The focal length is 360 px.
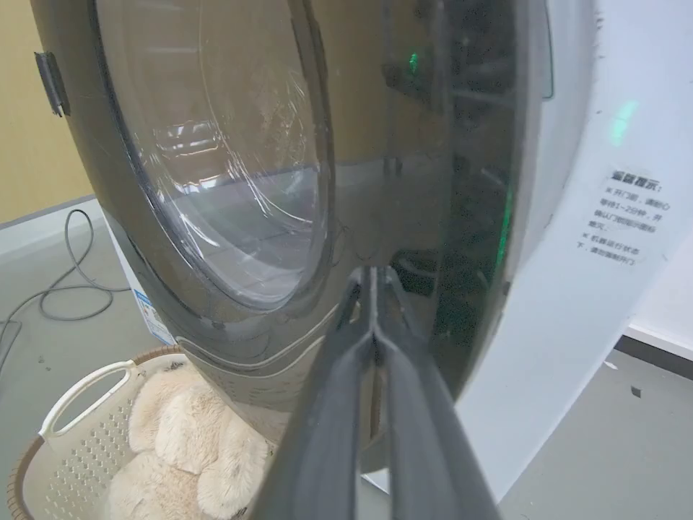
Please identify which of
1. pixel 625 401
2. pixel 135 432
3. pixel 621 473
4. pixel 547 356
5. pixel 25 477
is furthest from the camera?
pixel 625 401

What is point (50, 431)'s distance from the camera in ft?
1.293

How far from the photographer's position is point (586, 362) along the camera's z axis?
223 millimetres

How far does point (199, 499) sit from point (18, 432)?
1.271ft

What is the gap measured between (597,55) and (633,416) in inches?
27.84

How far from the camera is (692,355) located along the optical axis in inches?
24.42

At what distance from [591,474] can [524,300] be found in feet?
1.627

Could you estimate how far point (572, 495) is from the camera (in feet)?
1.611

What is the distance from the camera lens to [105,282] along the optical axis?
2.765ft

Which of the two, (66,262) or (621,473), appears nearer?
(621,473)

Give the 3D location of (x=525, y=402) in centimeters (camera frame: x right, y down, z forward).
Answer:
(13.9, 11.2, 26.7)

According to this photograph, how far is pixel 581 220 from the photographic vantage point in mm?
184

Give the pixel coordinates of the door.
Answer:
[282,201]

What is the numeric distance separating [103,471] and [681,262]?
0.916m

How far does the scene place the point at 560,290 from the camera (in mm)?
209

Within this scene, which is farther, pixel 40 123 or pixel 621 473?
pixel 40 123

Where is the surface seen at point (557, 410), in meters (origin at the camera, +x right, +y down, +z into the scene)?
(0.159, 0.113, 0.255)

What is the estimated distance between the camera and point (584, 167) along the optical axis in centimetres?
17.2
